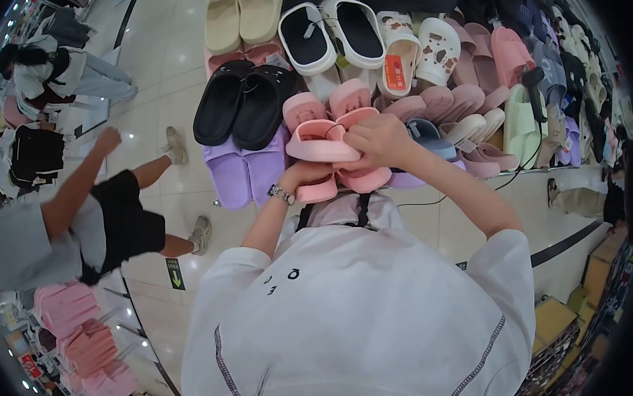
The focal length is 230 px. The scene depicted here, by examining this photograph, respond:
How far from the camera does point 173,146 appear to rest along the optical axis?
4.065ft

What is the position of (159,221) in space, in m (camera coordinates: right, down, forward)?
(-0.759, 0.117, 0.898)

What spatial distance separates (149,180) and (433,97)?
1317mm

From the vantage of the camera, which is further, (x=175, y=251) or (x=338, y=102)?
(x=175, y=251)

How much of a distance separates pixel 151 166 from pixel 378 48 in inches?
48.73

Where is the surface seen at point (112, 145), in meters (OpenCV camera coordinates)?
(-0.691, -0.180, 0.512)

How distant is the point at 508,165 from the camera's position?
46.6 cm

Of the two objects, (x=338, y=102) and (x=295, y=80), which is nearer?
(x=338, y=102)

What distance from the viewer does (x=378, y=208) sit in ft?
1.53

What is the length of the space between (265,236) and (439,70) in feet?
1.72

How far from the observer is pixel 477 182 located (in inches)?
11.12

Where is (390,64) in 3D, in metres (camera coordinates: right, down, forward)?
(0.186, -0.322, 0.457)

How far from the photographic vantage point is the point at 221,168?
486 mm

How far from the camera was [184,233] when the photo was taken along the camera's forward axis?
4.235 ft

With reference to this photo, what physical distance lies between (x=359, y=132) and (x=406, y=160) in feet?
0.29

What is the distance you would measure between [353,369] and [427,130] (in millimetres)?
564

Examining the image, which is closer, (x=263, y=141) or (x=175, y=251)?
(x=263, y=141)

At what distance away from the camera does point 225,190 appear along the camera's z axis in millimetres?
496

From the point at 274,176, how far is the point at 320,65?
0.26m

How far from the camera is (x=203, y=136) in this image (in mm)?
396

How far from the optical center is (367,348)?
0.15 meters
